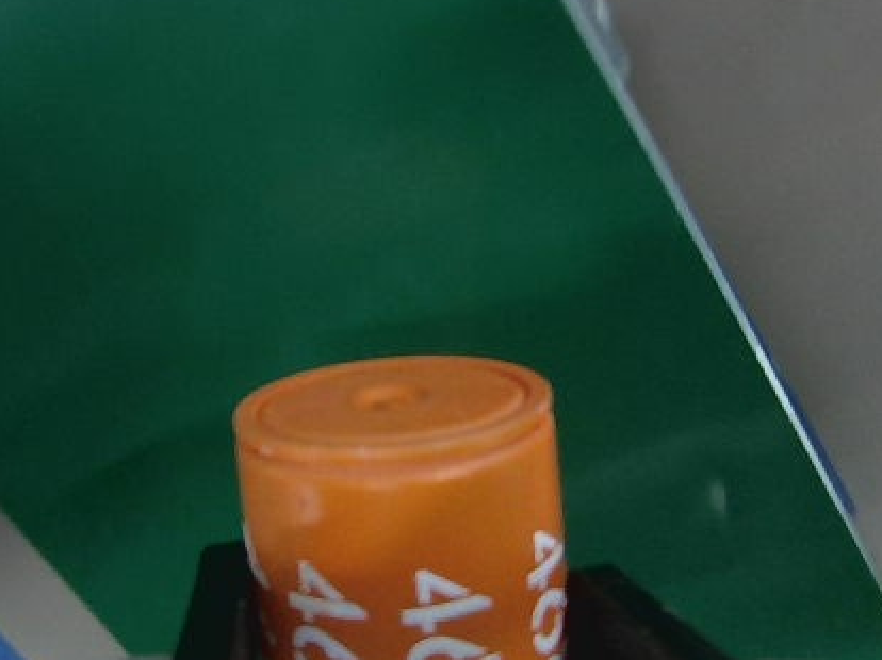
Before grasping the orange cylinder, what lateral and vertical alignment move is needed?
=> left by 0.4 centimetres, then up by 3.4 centimetres
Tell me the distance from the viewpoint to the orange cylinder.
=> 12.0 centimetres
